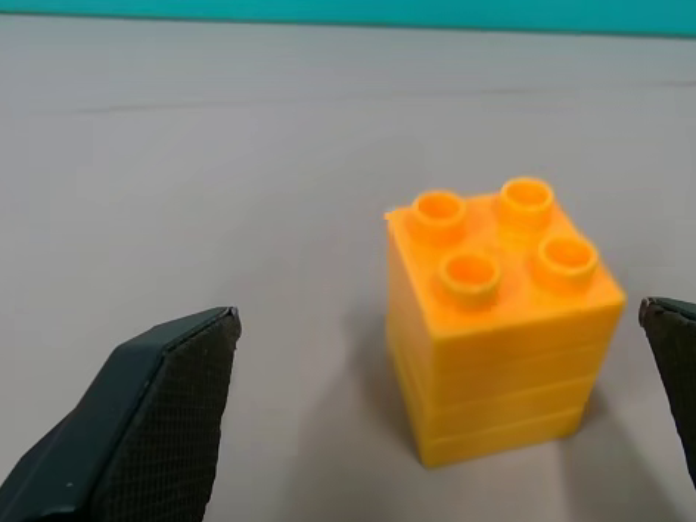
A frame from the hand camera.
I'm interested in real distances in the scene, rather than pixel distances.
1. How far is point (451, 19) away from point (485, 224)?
20.3 centimeters
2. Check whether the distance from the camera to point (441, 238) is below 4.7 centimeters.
nope
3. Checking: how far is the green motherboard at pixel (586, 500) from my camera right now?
I can't find the green motherboard in this picture.
